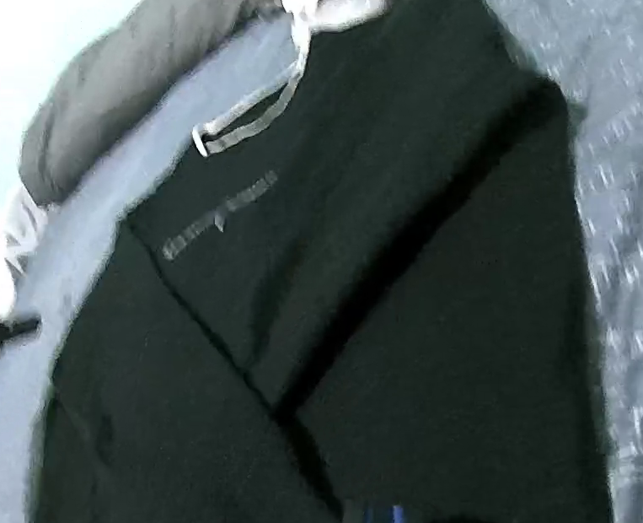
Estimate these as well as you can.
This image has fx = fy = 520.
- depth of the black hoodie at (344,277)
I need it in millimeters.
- 211 millimeters or so.
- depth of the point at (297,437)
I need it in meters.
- The depth is 0.189 meters.
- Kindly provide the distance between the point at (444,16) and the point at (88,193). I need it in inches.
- ~35.2 inches
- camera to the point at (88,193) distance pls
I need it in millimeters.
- I'd say 999 millimeters.
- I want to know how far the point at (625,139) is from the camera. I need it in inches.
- Looks like 6.9 inches.
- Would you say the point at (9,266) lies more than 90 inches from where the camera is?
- no
